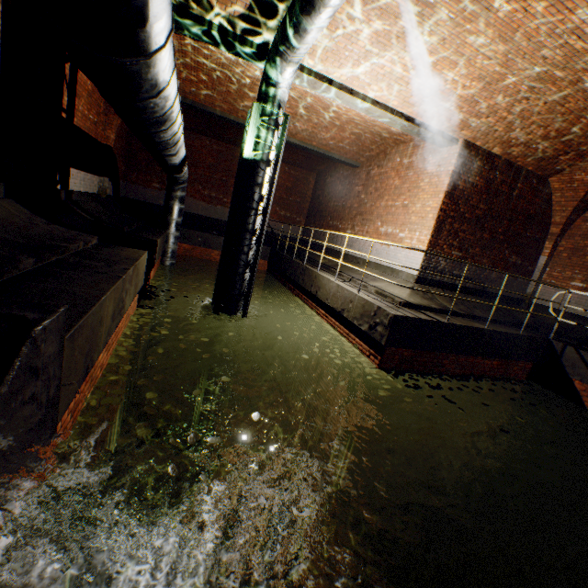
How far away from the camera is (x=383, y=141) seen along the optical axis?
10.2m

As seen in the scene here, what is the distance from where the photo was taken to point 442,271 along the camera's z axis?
880 centimetres

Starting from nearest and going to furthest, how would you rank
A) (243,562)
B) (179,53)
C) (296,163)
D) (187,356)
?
(243,562) → (179,53) → (187,356) → (296,163)

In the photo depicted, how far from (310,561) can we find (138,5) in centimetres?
773

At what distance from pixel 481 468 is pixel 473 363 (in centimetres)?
371

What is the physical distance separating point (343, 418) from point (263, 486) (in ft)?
8.41

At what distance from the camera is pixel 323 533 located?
19.8 feet

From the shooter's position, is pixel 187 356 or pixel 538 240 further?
pixel 187 356

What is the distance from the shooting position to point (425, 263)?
8.52 metres

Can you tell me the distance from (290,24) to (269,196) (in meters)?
2.82

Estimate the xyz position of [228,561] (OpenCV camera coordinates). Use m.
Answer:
(-1.23, 5.01, 5.50)

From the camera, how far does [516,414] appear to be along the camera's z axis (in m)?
8.05

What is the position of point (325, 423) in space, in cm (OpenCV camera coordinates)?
(82, 335, 762)

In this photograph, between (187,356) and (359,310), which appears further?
(187,356)

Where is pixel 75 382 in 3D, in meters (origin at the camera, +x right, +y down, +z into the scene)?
(-1.81, 0.74, 2.44)

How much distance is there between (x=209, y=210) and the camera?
15594 millimetres

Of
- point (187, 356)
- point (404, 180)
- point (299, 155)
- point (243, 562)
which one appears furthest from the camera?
point (299, 155)

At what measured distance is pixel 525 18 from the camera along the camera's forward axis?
418 centimetres

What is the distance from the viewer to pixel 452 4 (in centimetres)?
429

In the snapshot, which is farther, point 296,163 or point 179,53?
point 296,163

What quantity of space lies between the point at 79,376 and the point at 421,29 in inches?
271

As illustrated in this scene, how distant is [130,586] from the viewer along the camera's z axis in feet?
14.8

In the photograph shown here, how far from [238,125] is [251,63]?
482cm
